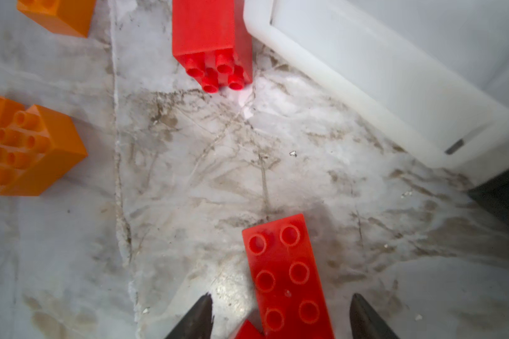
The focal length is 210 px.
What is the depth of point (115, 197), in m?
0.138
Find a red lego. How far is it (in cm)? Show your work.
Pixel: (299, 335)
Endpoints: (258, 302), (321, 286)
Size in pixels = √((321 - 258)² + (302 - 286)²) = 65 px
Actual size ≈ 3.1 cm
Depth = focal length · actual size / size in pixels = 210 · 3.1 / 65 = 10.0 cm
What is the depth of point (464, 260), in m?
0.106
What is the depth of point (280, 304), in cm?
9.9
